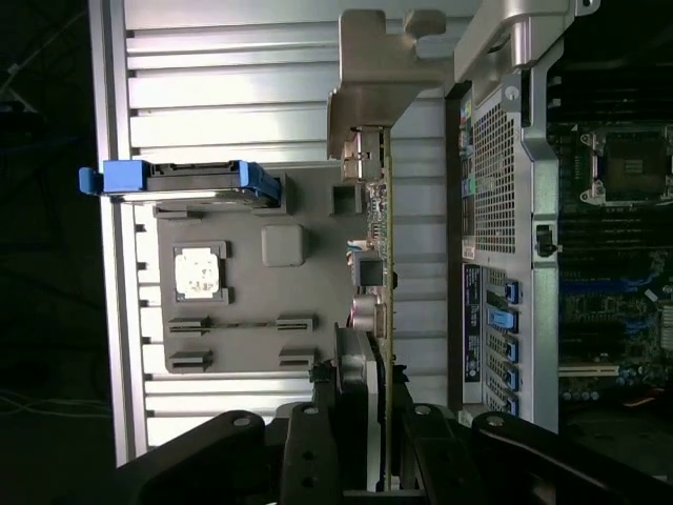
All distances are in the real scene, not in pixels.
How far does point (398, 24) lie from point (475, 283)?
0.885 ft

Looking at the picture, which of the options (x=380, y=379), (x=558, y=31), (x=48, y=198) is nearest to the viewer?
(x=380, y=379)

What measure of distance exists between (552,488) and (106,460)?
5.266ft

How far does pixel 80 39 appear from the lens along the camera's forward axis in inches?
50.47

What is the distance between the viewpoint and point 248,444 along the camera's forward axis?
95mm

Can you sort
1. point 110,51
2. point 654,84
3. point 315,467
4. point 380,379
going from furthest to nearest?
point 110,51 > point 654,84 > point 380,379 > point 315,467

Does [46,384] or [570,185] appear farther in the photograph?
[46,384]

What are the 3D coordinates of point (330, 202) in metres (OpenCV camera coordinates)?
(-0.004, -0.051, 0.381)

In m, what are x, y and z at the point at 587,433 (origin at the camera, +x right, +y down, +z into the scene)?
(0.221, 0.155, 0.360)

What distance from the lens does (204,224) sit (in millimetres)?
424

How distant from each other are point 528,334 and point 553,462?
7.75 inches

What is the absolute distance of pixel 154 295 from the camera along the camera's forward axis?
438 millimetres

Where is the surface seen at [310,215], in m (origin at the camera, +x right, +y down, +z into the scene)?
(-0.025, -0.043, 0.422)

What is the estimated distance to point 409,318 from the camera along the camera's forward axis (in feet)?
1.413

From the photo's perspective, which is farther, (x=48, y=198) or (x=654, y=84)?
(x=48, y=198)

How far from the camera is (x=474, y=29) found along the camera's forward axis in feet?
1.007

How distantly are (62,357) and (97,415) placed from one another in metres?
0.219

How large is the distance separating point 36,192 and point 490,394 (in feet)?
4.838

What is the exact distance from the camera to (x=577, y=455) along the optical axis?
0.285ft

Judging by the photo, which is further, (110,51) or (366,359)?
(110,51)

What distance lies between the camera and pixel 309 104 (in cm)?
42.2

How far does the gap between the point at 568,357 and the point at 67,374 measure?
146.4cm

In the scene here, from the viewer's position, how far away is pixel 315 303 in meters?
0.427
